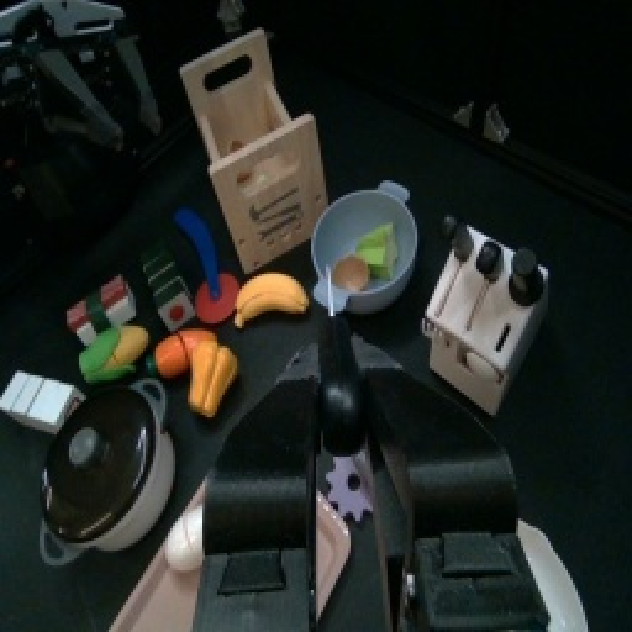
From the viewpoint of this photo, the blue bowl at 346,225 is 47.0 centimeters away.
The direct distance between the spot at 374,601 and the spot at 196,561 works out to 16.0 centimeters.
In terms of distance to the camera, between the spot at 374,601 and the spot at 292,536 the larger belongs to the spot at 374,601.
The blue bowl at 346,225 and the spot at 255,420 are 39.3 centimeters apart.
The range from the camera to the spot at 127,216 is 65.2 centimeters.
